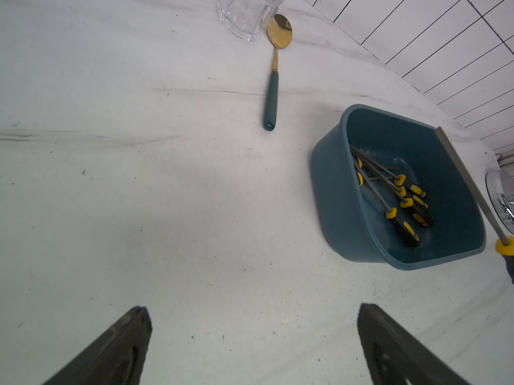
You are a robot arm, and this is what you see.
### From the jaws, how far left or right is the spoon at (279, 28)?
right 4.4 cm

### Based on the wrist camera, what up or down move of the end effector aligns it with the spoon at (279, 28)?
up 13.5 cm

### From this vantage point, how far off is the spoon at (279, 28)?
30.2 cm

